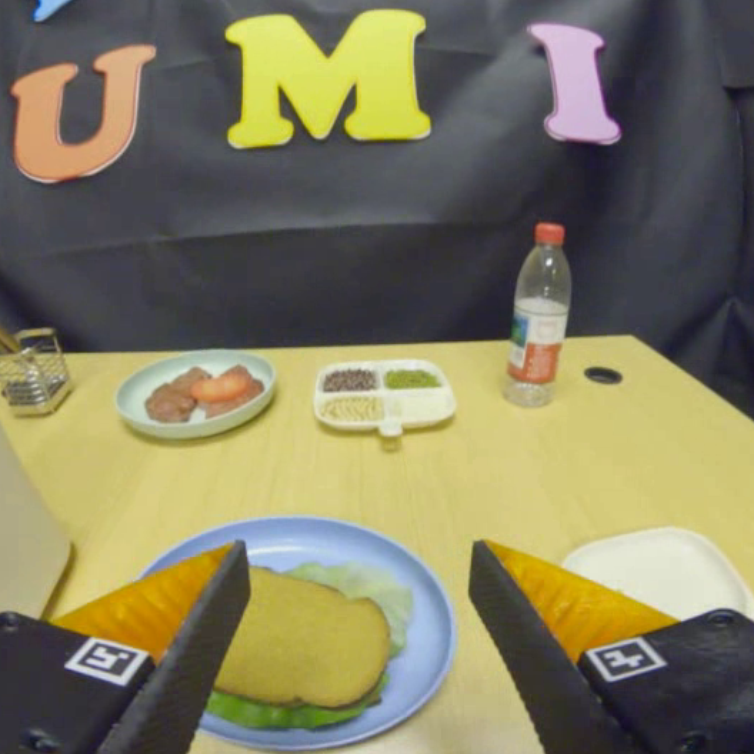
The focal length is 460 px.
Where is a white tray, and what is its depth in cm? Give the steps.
Location: (414, 409)
Opposite edges: (312, 401), (452, 395)
Size in the image = √((452 - 312)² + (401 - 395)²) = 140 px
Physical size ≈ 16.5 cm
Distance from the camera = focal length · physical size / size in the image = 460 · 16.5 / 140 = 54.2 cm
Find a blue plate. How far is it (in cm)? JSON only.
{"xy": [287, 541], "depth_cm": 30.5}
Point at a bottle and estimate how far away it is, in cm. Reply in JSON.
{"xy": [541, 292], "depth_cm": 48.1}
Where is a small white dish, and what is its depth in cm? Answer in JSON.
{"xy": [206, 359], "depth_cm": 62.6}
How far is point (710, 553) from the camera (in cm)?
24.6
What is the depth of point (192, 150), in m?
0.686
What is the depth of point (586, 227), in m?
0.816
